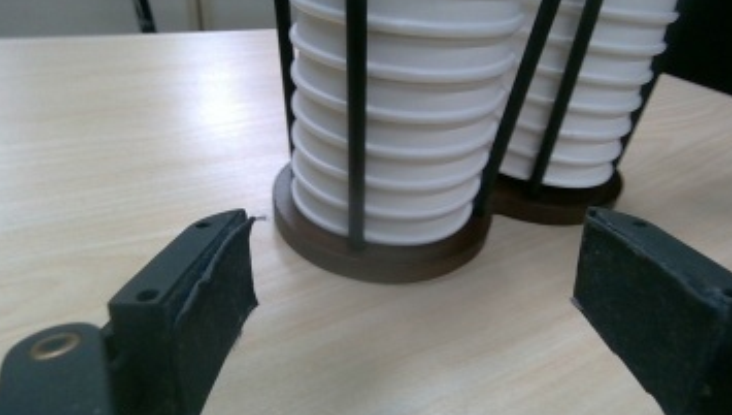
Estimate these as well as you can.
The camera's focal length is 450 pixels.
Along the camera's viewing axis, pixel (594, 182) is 23.0 centimetres out.
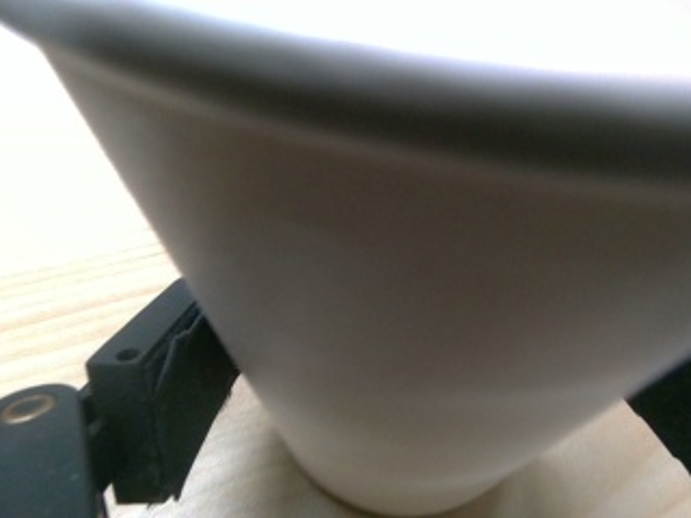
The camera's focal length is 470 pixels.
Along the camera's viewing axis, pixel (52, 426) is 5.9 centimetres out.
